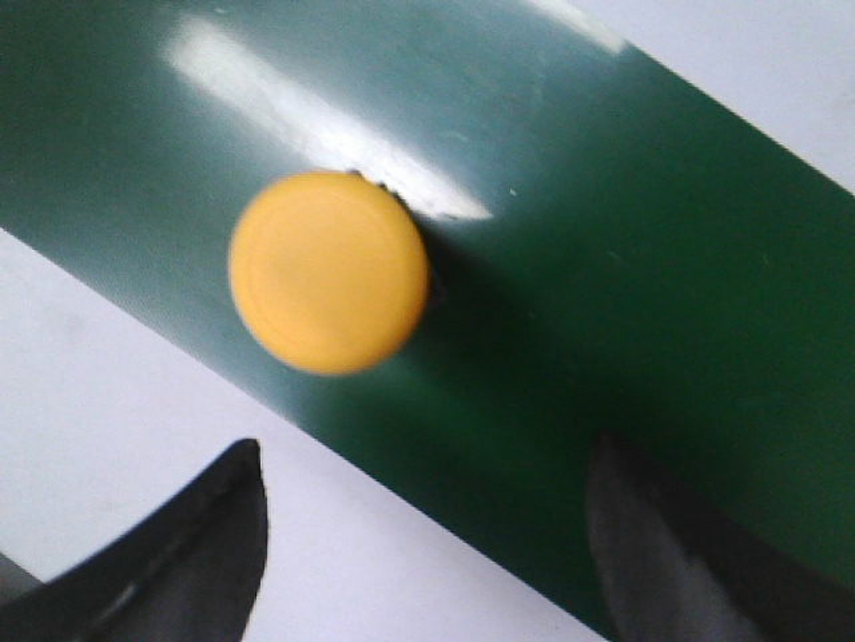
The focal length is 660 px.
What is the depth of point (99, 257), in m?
0.201
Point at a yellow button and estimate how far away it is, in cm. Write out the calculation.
Position in the image: (327, 261)
Edges: (329, 173), (329, 373)
Apparent size = 373 - 173 = 200 px
True size ≈ 3.8 cm
Depth = focal length × true size / apparent size = 660 × 3.8 / 200 = 12.5 cm
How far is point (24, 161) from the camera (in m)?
0.200
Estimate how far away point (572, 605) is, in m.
0.204
